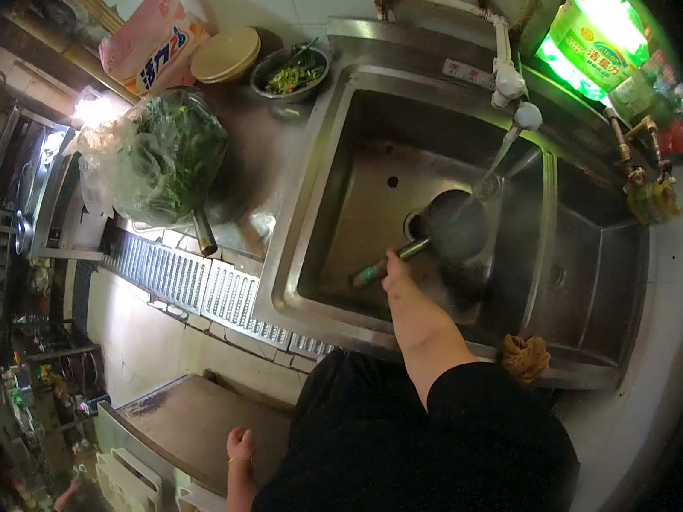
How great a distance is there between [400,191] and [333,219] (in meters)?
0.220

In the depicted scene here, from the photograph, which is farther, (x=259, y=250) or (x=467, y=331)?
(x=467, y=331)

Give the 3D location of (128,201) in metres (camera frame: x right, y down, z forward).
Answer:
(-0.414, -0.110, 0.384)

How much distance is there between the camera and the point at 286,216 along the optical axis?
20.30 inches

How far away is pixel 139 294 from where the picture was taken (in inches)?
52.27

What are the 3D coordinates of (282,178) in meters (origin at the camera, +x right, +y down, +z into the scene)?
(-0.127, -0.168, 0.548)

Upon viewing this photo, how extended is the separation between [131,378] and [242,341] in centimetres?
102.1

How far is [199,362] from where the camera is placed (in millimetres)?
1235

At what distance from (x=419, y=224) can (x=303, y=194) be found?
373 millimetres

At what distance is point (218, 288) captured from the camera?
1325mm

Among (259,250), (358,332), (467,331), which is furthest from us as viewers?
(467,331)

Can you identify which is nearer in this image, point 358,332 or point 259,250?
point 358,332

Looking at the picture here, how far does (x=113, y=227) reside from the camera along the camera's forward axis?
1.327 metres

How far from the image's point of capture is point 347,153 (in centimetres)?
74.7

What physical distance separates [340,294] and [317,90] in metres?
0.532

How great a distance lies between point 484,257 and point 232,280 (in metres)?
1.198

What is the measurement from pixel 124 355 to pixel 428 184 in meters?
2.073

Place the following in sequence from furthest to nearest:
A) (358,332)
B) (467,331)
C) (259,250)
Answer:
1. (467,331)
2. (259,250)
3. (358,332)

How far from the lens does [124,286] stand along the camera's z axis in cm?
135.8

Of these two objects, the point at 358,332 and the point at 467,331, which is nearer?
the point at 358,332

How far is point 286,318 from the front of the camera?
1.659ft

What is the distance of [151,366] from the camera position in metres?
1.224

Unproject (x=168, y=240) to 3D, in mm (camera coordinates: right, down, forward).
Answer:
(-1022, -97, 1328)
